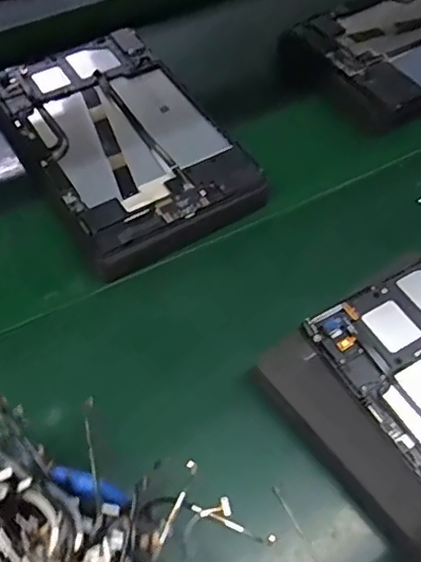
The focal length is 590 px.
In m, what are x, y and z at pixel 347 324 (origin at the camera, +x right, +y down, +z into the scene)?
(0.090, 0.029, 0.387)

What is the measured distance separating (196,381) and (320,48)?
1.090 ft

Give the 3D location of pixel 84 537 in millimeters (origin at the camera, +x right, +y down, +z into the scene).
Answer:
(-63, 129, 288)

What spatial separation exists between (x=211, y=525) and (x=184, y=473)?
0.114 ft

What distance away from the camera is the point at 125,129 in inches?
19.78

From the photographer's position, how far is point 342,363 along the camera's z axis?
0.373 metres

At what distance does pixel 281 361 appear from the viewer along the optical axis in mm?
381

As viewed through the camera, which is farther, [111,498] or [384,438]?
[384,438]

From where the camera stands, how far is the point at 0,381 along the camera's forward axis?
0.400 metres

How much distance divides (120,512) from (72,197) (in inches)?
10.00

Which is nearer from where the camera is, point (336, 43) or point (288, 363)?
point (288, 363)

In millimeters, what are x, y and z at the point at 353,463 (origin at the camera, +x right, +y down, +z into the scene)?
(83, 106, 339)

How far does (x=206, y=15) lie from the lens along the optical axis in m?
0.668

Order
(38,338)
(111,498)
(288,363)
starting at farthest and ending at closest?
(38,338), (288,363), (111,498)

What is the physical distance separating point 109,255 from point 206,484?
175 millimetres

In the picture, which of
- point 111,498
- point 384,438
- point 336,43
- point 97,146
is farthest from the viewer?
point 336,43

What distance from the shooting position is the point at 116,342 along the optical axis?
43.4 cm

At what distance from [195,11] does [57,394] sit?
480mm

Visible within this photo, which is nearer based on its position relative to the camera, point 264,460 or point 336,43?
point 264,460

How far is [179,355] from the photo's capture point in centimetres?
45.0

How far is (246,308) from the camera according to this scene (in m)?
0.481

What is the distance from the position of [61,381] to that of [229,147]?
0.229m

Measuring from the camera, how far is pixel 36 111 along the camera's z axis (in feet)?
1.680
